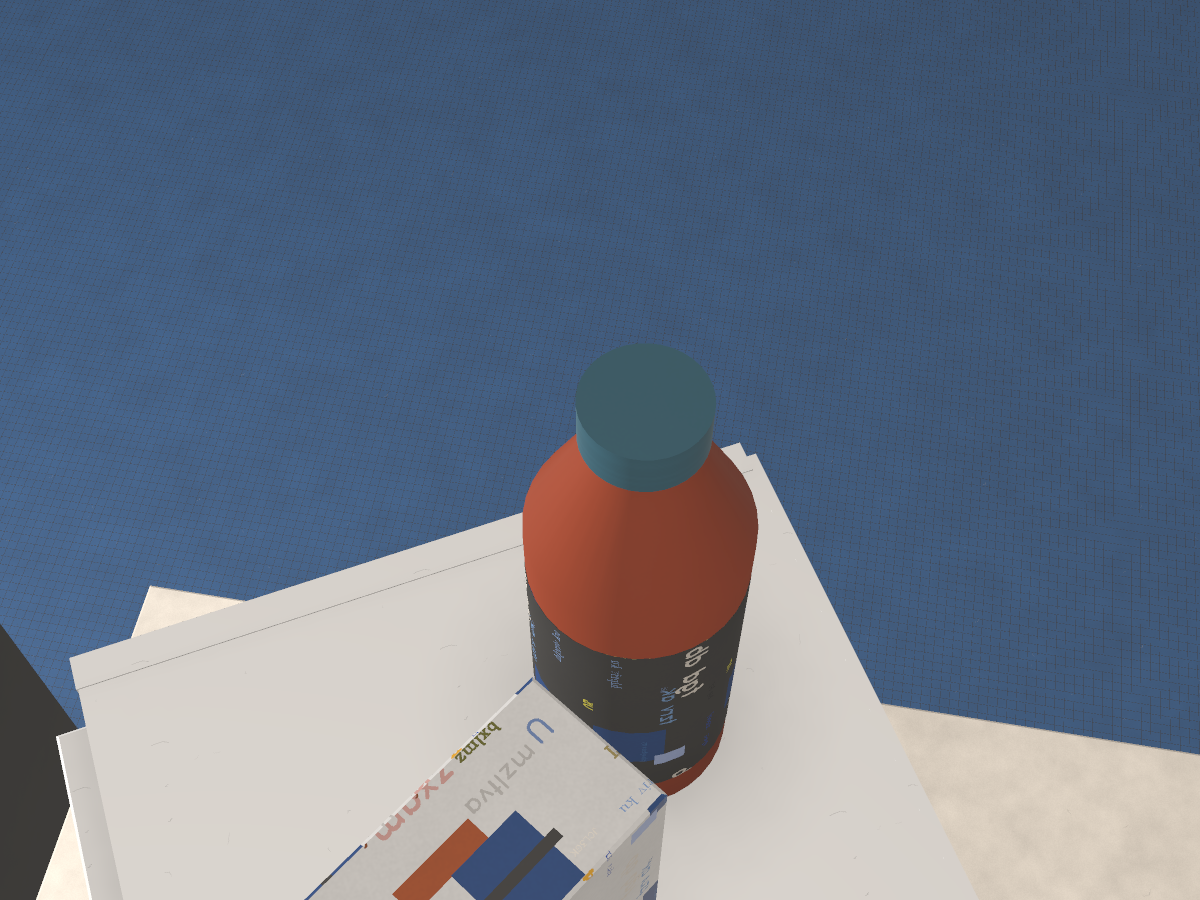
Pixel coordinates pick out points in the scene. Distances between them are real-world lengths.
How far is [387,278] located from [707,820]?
1991 millimetres

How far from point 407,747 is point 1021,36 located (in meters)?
2.445

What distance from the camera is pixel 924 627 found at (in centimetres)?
208.6

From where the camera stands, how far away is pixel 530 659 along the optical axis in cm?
49.3

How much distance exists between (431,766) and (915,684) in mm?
1647

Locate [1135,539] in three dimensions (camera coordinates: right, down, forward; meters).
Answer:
(0.729, 0.122, 2.156)

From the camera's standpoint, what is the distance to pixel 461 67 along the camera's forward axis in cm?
262.3

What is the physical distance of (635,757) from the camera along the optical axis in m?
0.437

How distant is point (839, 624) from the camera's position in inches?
19.66

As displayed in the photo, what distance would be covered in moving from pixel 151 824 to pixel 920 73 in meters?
2.368

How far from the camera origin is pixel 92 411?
7.425ft

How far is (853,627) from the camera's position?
2085 millimetres

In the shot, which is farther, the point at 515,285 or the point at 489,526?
the point at 515,285

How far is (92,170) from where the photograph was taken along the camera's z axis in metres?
2.503

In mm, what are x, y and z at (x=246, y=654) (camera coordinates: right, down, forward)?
(-110, 64, 494)

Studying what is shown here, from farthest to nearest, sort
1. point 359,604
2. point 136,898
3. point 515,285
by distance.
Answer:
point 515,285 → point 359,604 → point 136,898

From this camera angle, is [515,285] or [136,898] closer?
[136,898]

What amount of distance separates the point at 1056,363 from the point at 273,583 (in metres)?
1.160

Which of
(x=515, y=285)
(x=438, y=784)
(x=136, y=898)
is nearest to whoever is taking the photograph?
(x=438, y=784)

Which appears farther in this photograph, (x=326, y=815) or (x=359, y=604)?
(x=359, y=604)

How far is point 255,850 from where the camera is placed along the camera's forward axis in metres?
0.461

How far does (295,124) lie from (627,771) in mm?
2390

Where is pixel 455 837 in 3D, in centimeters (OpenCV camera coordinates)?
(-2.6, 7.0, 28.5)
